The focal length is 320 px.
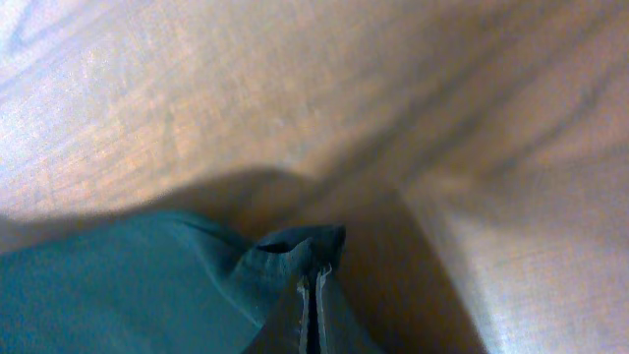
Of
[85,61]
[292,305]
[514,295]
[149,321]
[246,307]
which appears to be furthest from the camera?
[85,61]

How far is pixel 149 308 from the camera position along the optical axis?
0.208 m

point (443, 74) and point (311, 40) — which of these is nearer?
point (443, 74)

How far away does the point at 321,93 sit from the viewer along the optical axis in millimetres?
176

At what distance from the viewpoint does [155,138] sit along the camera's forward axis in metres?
0.222

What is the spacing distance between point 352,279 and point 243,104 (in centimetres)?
12.0

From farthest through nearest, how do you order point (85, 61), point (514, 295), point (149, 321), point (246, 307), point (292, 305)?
point (85, 61) > point (149, 321) > point (246, 307) > point (514, 295) > point (292, 305)

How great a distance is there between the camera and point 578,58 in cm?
13.2

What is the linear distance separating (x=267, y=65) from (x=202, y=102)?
52mm

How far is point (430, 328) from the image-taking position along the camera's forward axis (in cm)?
15.0

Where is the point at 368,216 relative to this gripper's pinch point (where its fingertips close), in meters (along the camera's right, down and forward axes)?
(0.029, -0.014, 0.068)

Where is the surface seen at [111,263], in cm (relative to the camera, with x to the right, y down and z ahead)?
(-14.1, 6.2, 22.4)

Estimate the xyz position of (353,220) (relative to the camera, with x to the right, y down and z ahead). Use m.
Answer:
(0.022, 0.023, 0.166)

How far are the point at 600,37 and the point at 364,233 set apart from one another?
0.130 metres

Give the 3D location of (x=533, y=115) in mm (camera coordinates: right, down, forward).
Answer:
(96, -26, 137)

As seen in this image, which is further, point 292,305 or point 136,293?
point 136,293

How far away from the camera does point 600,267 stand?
0.126 metres

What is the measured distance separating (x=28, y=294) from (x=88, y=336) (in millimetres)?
73

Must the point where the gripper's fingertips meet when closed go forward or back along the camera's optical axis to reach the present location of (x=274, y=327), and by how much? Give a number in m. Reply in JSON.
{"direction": "back", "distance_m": 0.033}

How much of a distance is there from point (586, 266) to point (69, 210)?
1.100ft

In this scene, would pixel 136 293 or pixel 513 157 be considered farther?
pixel 136 293

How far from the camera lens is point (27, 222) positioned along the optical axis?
280 millimetres

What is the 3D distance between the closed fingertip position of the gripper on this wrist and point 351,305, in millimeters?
80

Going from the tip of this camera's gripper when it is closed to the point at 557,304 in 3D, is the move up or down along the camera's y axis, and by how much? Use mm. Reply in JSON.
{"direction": "down", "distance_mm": 19}

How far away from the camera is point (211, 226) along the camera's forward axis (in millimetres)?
196

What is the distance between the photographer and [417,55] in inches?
6.17

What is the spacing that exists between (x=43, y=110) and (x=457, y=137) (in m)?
0.331
